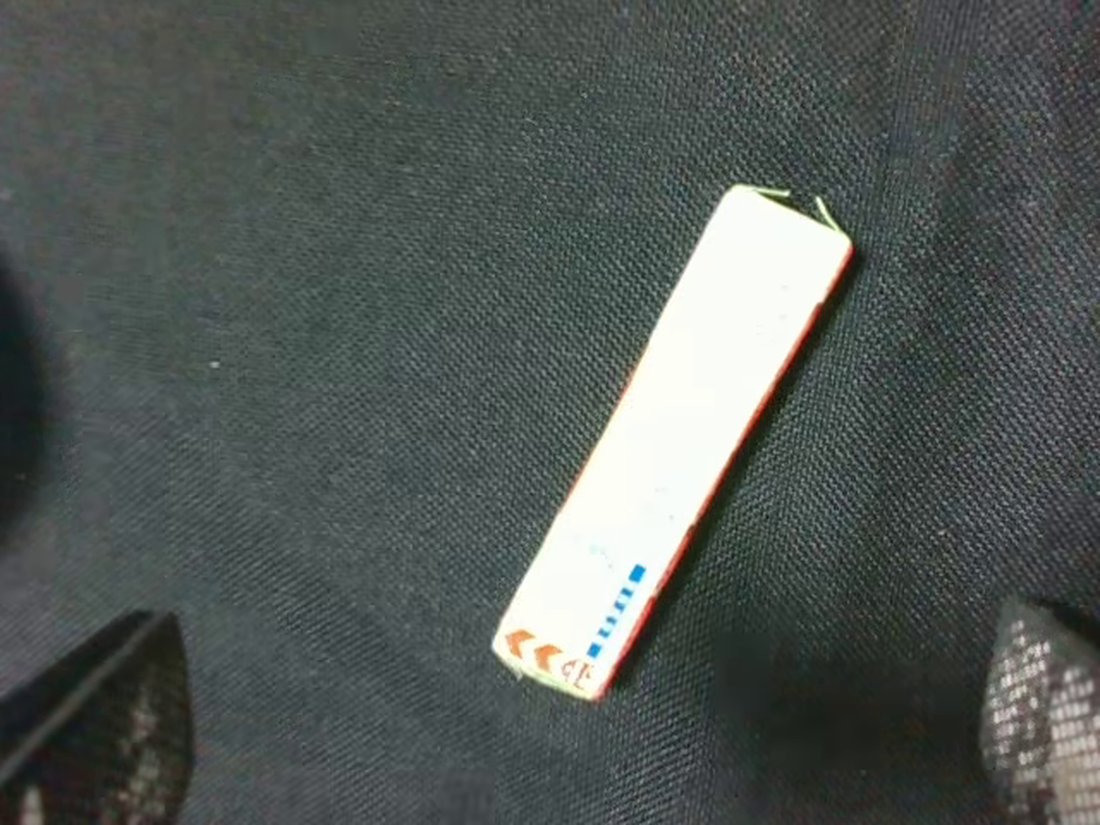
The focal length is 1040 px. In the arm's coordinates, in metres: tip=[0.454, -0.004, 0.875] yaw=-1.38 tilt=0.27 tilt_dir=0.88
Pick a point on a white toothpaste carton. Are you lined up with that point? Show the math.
White toothpaste carton: pixel (765, 265)
Going straight down, the gripper lands at: (637, 443)
Offset right in the image ≈ 0.027 m
Offset up in the image ≈ 0.041 m
Image right, in the arm's axes = (cos(yaw), sin(yaw)) = (cos(-1.38), sin(-1.38)) = (0.190, -0.982)
Image up, in the arm's axes = (-sin(yaw), cos(yaw)) = (0.982, 0.190)
Move = offset right * image right + offset up * image up = 0.027 * (0.190, -0.982) + 0.041 * (0.982, 0.190) = (0.045, -0.019) m
New position = tip + move = (0.454, -0.004) + (0.045, -0.019) = (0.499, -0.023) m
Length of the move = sqrt(0.045^2 + (-0.019)^2) = 0.049 m
Lined up (within 0.02 m)? 0.049 >= 0.02, so no
